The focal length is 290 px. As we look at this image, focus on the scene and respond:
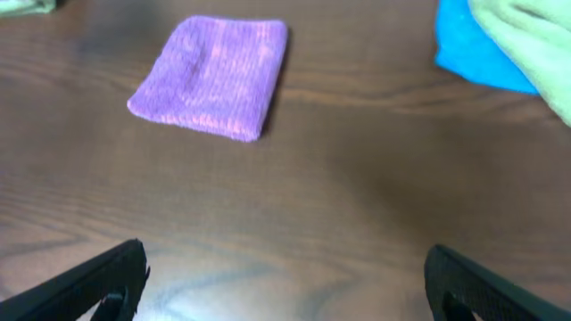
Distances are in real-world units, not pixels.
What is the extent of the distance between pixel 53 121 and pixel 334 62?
1.161 ft

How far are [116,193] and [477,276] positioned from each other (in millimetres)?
334

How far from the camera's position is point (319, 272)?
269 millimetres

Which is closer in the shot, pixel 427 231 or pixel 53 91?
pixel 427 231

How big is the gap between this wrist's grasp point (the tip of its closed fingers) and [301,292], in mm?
191

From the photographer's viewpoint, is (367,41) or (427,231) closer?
(427,231)

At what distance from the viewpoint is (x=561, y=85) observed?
298mm

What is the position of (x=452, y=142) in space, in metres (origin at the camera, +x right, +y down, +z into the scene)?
(0.179, -0.018, 0.303)

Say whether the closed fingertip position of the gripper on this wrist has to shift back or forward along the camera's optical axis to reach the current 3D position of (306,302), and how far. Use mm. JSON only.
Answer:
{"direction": "forward", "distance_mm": 166}

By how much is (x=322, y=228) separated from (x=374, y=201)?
0.06m

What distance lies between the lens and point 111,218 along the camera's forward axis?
303mm

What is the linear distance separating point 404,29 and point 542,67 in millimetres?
151

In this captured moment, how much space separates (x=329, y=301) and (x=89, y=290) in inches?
9.12

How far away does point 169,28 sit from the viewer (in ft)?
1.29

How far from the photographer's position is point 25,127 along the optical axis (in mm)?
355

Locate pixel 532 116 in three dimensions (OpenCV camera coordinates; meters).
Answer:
(0.266, -0.046, 0.306)

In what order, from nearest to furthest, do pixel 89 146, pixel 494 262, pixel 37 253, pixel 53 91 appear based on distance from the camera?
pixel 494 262, pixel 37 253, pixel 89 146, pixel 53 91

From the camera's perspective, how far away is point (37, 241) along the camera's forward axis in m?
0.30

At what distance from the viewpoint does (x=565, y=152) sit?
11.44 inches

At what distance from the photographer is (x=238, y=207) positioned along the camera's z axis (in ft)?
0.97

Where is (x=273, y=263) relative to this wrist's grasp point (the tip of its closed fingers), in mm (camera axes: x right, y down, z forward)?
(-9, 64, 180)

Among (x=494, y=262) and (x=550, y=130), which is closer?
(x=494, y=262)

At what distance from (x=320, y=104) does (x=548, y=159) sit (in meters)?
0.24

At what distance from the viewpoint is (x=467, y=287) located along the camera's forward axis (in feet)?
0.25

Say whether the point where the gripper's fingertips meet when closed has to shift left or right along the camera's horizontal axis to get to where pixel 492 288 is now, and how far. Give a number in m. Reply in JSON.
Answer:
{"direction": "right", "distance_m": 0.049}

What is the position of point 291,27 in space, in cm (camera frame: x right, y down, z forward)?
(1.1, -17.3, 37.7)

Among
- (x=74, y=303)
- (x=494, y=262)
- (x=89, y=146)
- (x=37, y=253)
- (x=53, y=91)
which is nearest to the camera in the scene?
(x=74, y=303)
